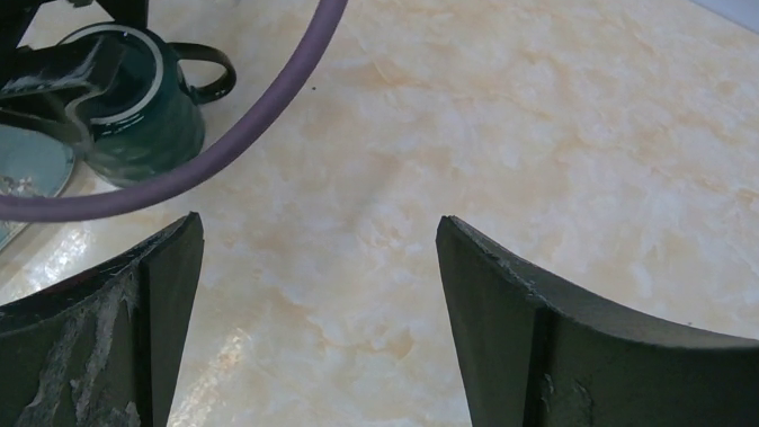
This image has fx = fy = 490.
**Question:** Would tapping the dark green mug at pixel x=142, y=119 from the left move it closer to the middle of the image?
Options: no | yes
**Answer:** yes

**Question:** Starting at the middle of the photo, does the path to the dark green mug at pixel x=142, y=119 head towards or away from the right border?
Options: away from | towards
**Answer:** away from

